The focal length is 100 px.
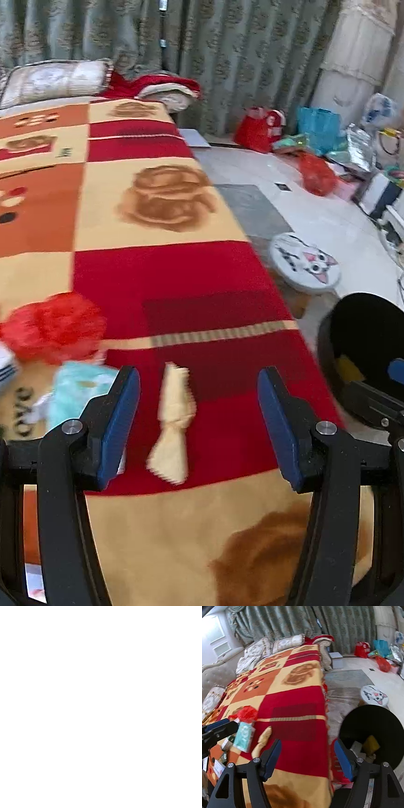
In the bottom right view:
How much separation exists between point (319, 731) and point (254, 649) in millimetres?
2122

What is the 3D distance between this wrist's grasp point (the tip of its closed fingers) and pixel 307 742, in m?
0.081

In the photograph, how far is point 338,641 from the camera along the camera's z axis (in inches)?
61.32

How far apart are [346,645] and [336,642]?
22.8 cm

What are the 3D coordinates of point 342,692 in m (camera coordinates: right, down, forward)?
(0.421, -0.167, 0.955)

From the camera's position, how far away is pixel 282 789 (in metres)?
0.139

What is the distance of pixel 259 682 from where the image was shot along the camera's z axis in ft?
1.654

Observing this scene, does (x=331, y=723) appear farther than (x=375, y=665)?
No

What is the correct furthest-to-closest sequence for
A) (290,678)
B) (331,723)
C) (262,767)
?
(331,723) → (290,678) → (262,767)

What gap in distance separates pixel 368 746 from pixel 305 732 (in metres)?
0.277

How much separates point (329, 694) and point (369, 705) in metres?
0.775

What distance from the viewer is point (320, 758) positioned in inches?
6.66

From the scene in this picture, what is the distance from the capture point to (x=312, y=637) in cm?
141.5

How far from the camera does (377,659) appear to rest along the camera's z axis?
1072 millimetres

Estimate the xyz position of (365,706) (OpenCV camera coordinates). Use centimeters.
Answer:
(17.8, -0.7, 23.2)

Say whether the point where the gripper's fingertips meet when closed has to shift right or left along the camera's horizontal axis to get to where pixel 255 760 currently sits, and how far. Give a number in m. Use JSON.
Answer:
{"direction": "left", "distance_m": 0.049}

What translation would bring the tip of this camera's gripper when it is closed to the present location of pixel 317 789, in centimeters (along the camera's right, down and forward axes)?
(2.0, 10.1, 0.2)

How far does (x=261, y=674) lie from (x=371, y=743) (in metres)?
0.730

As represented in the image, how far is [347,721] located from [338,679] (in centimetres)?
101.6

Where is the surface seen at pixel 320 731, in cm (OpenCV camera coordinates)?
(4.0, 5.6, 21.0)

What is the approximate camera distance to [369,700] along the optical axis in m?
0.603

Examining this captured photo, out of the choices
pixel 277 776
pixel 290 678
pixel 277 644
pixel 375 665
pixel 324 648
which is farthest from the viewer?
pixel 277 644

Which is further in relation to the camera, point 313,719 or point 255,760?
point 313,719

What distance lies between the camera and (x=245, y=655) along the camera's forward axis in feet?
5.180

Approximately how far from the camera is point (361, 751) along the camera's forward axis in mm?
331

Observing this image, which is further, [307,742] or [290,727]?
[290,727]

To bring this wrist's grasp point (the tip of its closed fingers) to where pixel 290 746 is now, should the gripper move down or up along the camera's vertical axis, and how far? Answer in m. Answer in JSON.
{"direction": "down", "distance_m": 0.040}
